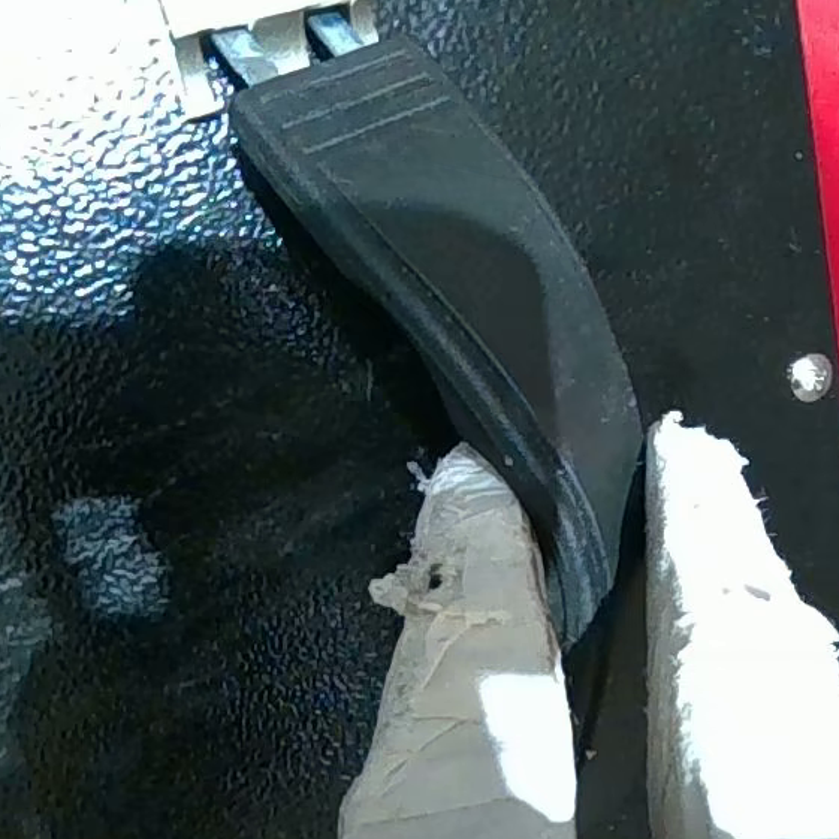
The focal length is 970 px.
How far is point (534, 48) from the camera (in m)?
0.13
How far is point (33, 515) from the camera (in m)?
0.12
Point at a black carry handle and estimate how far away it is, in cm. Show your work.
Position in the image: (373, 147)
Edge pixels: (321, 63), (621, 524)
Size in the image = √((621 - 321)² + (524 - 63)²) = 550 px
Real size ≈ 6.4 cm
Depth = focal length × real size / size in the image = 970 × 6.4 / 550 = 11.3 cm
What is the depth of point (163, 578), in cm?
12.8
